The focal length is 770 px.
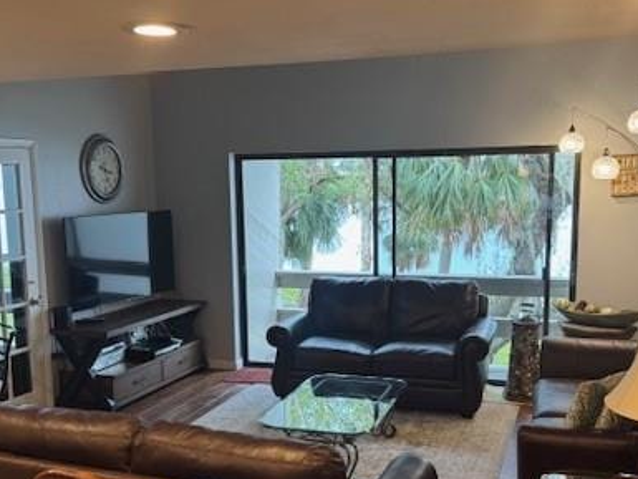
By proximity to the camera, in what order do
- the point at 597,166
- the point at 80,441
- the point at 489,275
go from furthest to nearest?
1. the point at 489,275
2. the point at 597,166
3. the point at 80,441

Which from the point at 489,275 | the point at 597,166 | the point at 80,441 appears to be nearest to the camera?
the point at 80,441

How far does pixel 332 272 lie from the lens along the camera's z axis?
22.7 feet

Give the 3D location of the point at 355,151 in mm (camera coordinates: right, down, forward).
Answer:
(312, -744, 6598)

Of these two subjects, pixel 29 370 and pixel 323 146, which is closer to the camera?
pixel 29 370

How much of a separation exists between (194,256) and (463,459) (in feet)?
11.4

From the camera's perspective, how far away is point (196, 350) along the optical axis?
698 centimetres

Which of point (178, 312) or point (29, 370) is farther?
point (178, 312)

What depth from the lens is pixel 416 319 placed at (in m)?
6.09

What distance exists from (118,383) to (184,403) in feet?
1.79

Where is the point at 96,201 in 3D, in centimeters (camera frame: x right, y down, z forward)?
(-182, -31, 635)

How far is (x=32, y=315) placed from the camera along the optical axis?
5.58m

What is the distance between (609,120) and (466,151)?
3.62 feet

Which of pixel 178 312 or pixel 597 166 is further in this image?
pixel 178 312

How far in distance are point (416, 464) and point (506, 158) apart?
3824 millimetres

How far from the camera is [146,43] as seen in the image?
241cm

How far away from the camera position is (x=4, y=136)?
5354 millimetres

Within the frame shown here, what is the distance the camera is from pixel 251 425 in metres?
5.36

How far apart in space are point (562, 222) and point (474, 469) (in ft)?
8.01

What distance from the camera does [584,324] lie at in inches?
218

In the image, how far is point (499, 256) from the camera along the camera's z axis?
6.37 m

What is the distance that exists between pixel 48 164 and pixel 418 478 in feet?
13.4

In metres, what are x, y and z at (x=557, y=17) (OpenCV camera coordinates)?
(0.63, -0.59, 2.07)
